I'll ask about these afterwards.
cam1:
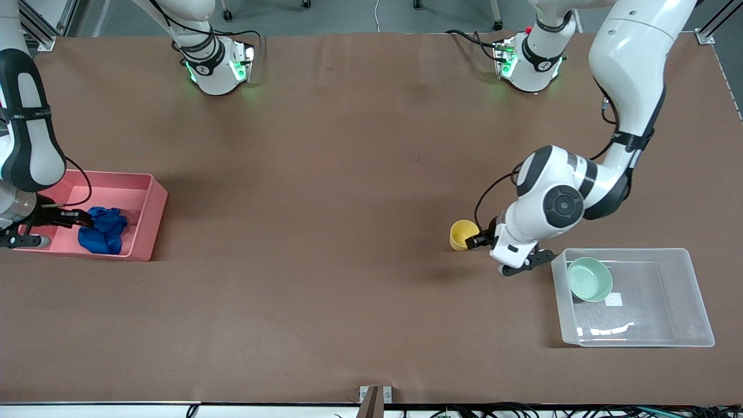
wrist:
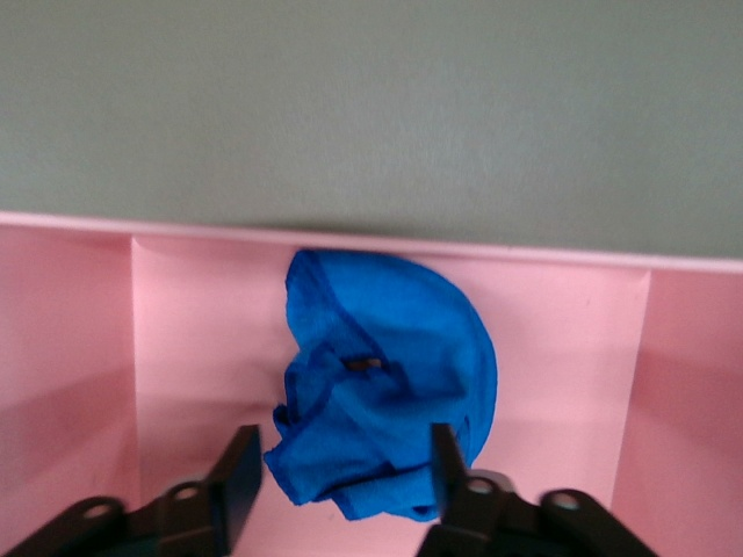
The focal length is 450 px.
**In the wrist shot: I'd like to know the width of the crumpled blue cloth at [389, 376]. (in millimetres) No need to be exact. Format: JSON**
{"result_mm": 120}

